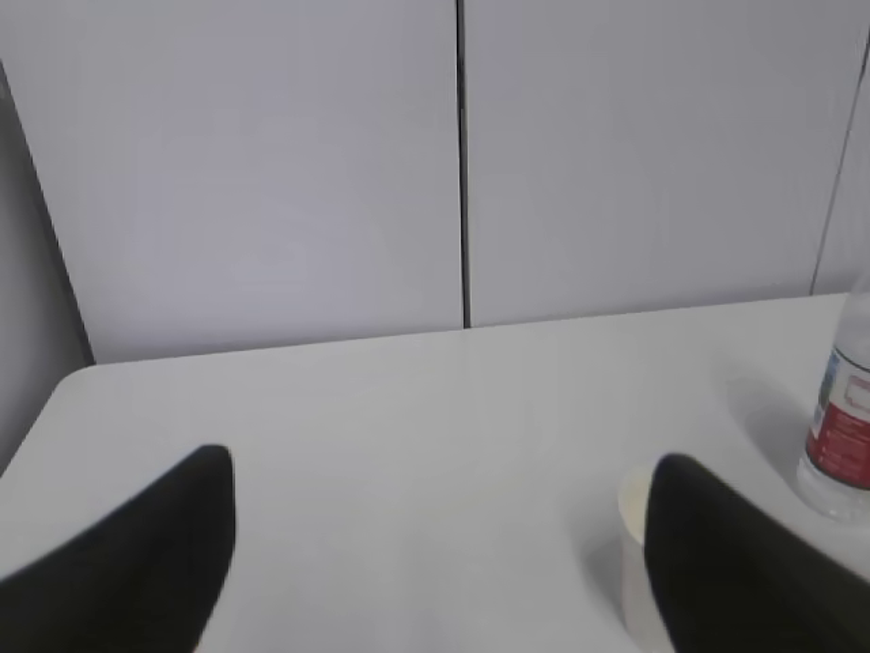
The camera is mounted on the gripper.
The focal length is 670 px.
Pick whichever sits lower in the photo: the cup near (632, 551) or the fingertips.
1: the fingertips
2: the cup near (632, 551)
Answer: 2
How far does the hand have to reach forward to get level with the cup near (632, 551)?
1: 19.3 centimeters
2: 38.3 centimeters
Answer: 1
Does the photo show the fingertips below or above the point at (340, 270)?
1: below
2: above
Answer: 1
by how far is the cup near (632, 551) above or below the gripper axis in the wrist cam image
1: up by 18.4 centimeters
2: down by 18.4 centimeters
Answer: 2
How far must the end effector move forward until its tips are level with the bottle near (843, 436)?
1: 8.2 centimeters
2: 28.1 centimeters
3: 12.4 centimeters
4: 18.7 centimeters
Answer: 2
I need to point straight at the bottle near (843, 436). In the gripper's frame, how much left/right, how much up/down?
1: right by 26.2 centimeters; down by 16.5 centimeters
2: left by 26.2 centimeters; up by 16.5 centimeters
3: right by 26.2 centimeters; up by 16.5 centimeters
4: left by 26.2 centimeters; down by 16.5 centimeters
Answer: 1
